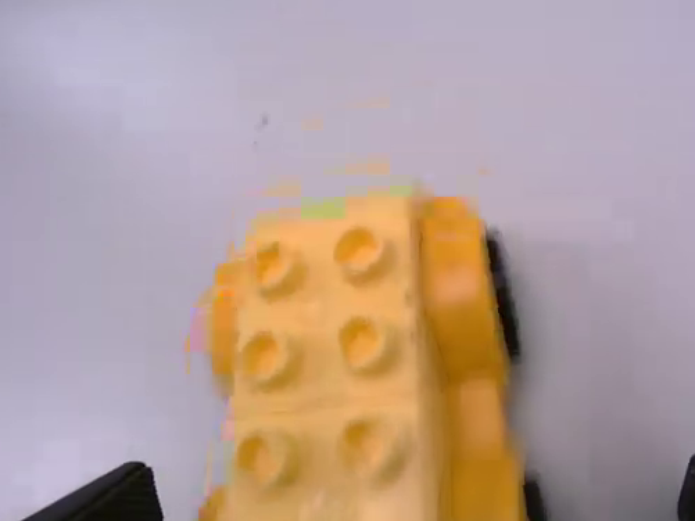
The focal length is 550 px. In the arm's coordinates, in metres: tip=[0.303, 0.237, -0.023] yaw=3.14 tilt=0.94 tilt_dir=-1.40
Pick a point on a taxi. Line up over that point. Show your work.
Taxi: pixel (336, 412)
Spot straight below the gripper: (417, 491)
Gap right in the picture ~ -0.007 m
Gap up in the picture ~ 0.009 m
Picture right, in the arm's axes = (cos(yaw), sin(yaw)) = (cos(3.14), sin(3.14)) = (-1.000, 0.002)
Picture up, in the arm's axes = (-sin(yaw), cos(yaw)) = (-0.002, -1.000)
Move = gap right * picture right + gap up * picture up = -0.007 * (-1.000, 0.002) + 0.009 * (-0.002, -1.000) = (0.007, -0.009) m
New position = tip + move = (0.303, 0.237) + (0.007, -0.009) = (0.310, 0.228) m
Length of the move = sqrt(0.007**2 + (-0.009)**2) = 0.011 m
Already lined up (within 0.02 m)? 0.011 < 0.02, so yes
